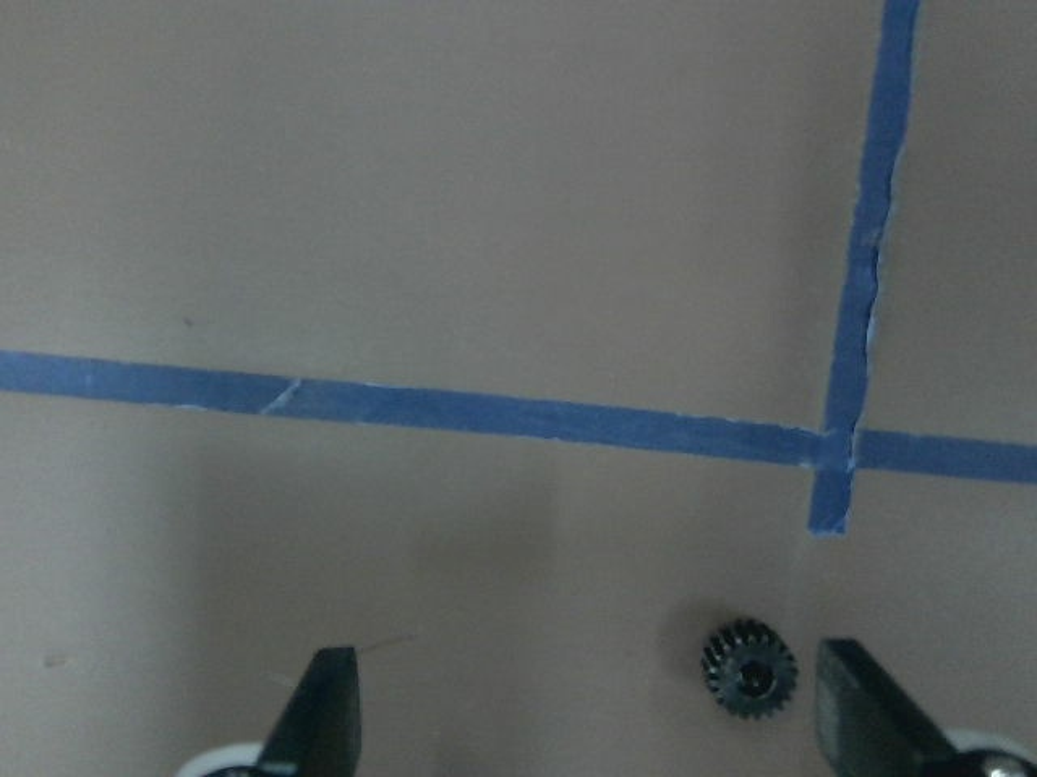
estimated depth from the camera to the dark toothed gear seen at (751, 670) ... 7.4 in
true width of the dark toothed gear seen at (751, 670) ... 0.9 in
